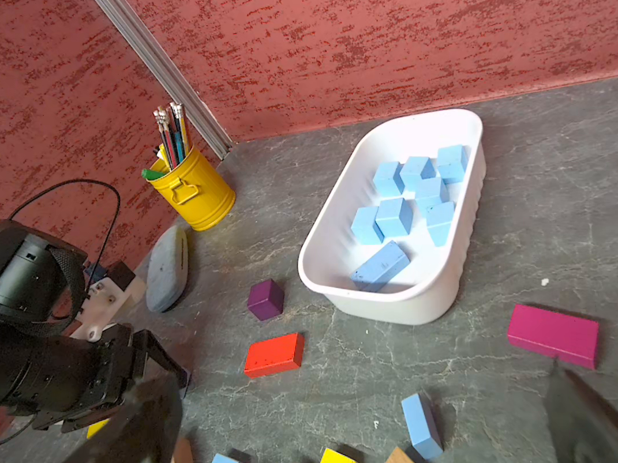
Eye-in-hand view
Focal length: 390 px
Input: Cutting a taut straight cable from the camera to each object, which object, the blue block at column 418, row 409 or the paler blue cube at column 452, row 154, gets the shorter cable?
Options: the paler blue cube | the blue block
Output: the blue block
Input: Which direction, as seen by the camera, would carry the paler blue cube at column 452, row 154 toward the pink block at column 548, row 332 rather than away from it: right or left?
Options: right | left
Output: right
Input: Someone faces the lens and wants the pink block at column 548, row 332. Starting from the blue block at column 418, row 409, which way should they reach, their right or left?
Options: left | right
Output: left
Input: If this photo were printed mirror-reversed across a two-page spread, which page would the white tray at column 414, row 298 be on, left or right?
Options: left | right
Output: left
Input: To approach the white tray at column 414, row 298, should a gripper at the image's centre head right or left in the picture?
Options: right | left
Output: right
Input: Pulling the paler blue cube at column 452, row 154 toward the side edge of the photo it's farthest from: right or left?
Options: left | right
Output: left
